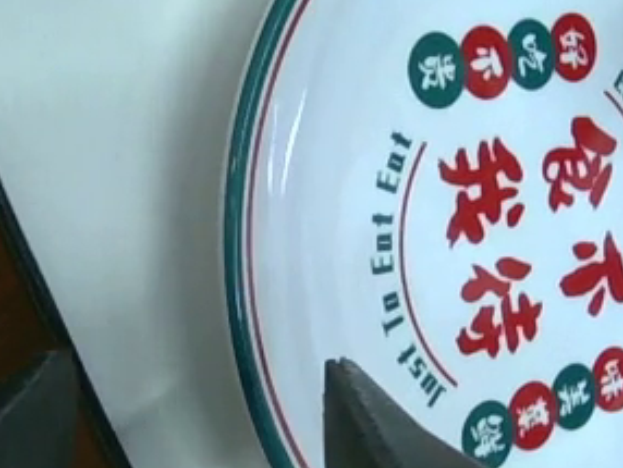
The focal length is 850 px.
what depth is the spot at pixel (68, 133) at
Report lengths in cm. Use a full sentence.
Looking through the camera, the spot at pixel (68, 133) is about 15.2 centimetres away.
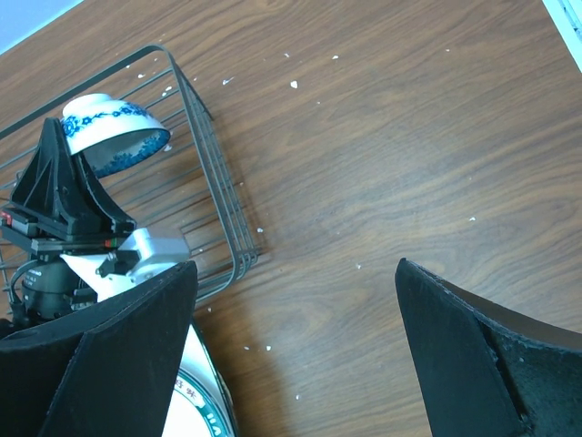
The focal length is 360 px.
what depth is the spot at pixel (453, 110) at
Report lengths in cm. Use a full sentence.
Looking through the camera, the spot at pixel (453, 110) is about 38.3 centimetres away.
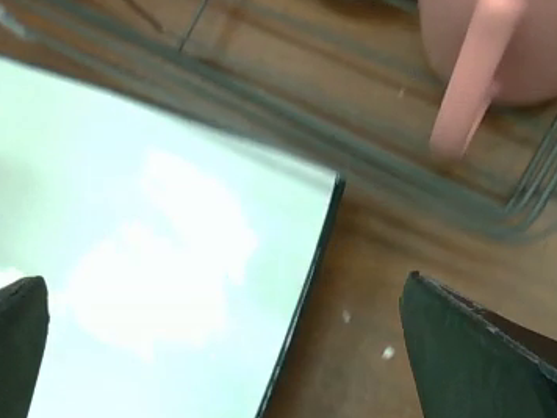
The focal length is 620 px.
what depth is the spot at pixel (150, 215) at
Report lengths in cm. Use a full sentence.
Looking through the camera, the spot at pixel (150, 215) is about 28.9 centimetres away.
